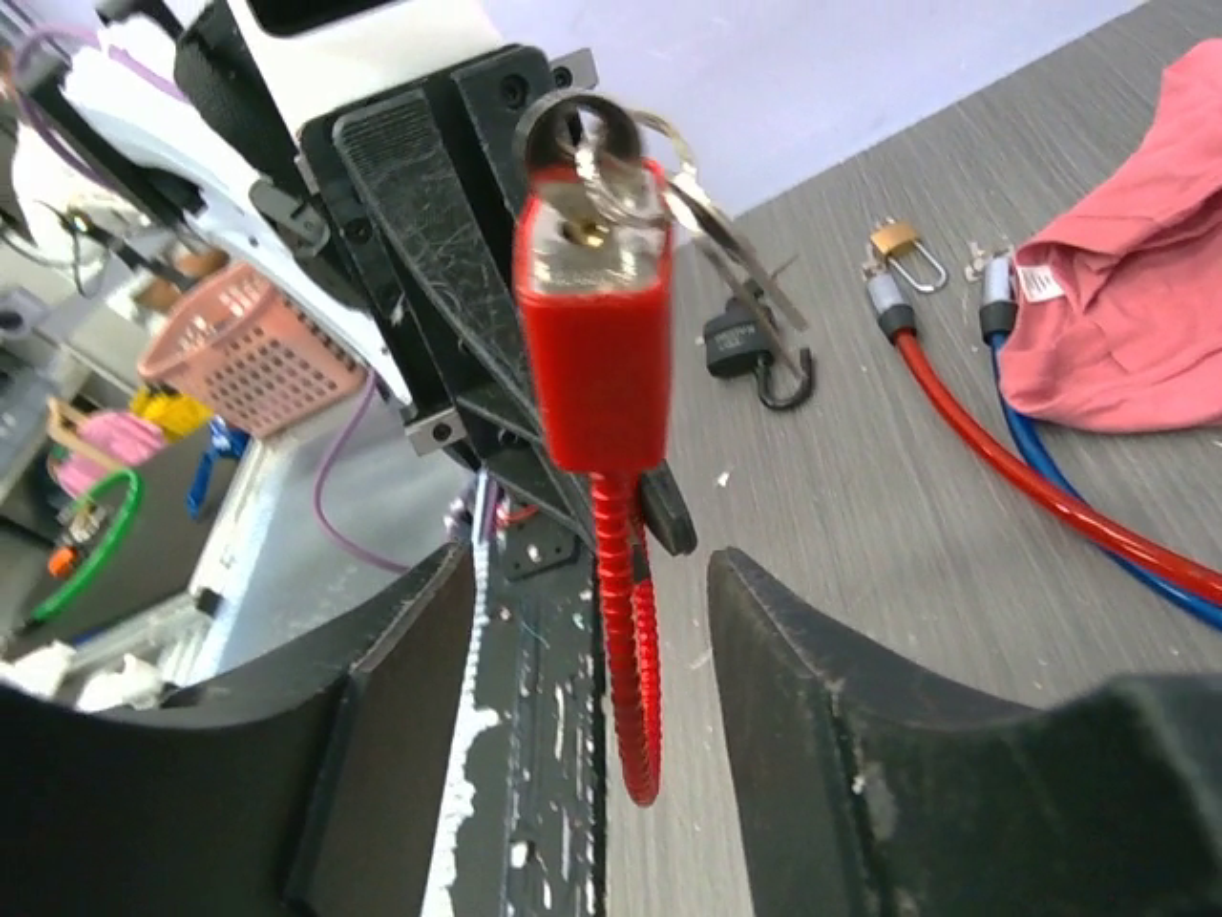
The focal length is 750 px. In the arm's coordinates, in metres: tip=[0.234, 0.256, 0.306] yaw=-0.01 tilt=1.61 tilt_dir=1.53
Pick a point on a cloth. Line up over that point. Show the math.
Cloth: at (1114, 352)
Spot straight below the gripper: (914, 890)
Offset right in the picture ≈ 0.189 m
Offset up in the picture ≈ 0.249 m
Picture right, in the arm's axes = (cos(yaw), sin(yaw)) = (cos(-0.01), sin(-0.01)) = (1.000, -0.010)
Picture up, in the arm's axes = (-sin(yaw), cos(yaw)) = (0.010, 1.000)
Move = offset right × picture right + offset up × picture up = 0.189 × (1.000, -0.010) + 0.249 × (0.010, 1.000) = (0.191, 0.247) m
New position = tip + move = (0.234, 0.256) + (0.191, 0.247) = (0.425, 0.503) m
Distance to move = √(0.191² + 0.247²) = 0.312 m
Lined up before the move (within 0.02 m)? 0.312 ≥ 0.02, so no
